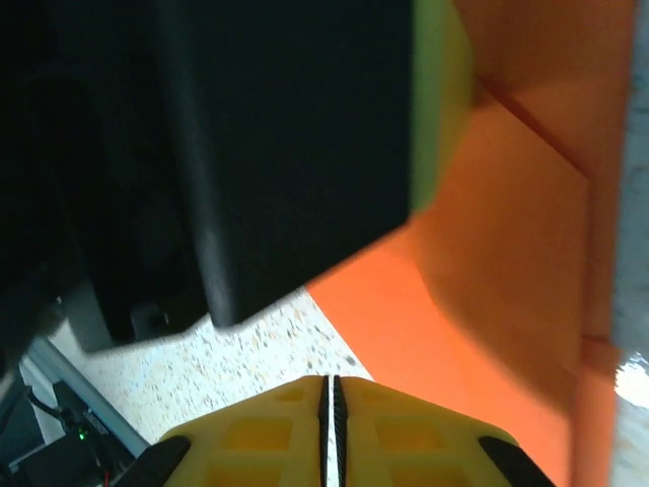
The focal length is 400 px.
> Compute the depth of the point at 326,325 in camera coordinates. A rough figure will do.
0.15 m.
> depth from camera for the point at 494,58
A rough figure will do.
0.09 m.
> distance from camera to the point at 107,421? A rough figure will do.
0.39 m.
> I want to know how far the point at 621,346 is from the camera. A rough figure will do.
0.09 m.
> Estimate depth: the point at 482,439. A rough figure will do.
0.06 m.
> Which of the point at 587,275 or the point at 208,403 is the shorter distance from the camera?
The point at 587,275.
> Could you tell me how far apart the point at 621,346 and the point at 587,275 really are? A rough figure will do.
0.02 m.
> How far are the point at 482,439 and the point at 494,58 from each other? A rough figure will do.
0.08 m.
